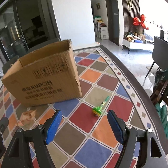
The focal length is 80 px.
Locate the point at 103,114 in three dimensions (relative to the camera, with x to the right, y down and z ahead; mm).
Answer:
(51, 81, 194)

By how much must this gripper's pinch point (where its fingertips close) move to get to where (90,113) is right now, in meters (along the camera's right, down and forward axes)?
(0.014, 0.034, 0.077)

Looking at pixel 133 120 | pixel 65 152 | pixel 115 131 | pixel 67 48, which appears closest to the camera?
pixel 115 131

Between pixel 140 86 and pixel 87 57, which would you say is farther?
pixel 87 57

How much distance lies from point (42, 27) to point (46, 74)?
11.752 ft

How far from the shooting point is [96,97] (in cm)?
23.7

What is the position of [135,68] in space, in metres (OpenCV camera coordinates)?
(1.098, -0.341, 1.421)

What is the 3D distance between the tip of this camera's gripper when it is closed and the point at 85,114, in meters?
0.085

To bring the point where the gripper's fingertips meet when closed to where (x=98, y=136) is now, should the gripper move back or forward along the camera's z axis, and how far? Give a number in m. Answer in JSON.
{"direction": "forward", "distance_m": 0.029}

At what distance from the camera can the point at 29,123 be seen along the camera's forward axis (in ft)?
0.642

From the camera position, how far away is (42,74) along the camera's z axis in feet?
0.519

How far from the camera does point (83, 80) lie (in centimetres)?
29.7

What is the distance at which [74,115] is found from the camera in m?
0.204

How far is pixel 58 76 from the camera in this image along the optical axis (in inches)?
6.72

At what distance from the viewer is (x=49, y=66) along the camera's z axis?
14.9 centimetres

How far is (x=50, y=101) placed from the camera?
0.748 ft

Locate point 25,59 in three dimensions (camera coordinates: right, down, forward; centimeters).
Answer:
(-23.4, -10.4, 24.5)

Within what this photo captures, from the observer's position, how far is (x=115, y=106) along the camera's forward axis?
204 mm

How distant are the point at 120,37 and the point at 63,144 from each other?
2.798 metres

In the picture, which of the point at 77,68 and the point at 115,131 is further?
the point at 77,68

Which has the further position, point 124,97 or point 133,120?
point 124,97

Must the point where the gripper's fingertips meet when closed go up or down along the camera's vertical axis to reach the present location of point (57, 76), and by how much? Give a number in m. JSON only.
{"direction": "up", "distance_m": 0.062}

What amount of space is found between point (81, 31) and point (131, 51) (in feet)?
5.802

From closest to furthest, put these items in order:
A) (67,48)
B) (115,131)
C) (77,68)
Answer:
(115,131) < (67,48) < (77,68)

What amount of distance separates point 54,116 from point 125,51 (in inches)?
101.30

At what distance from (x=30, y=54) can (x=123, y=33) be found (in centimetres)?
250.8

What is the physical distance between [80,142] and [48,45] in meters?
0.311
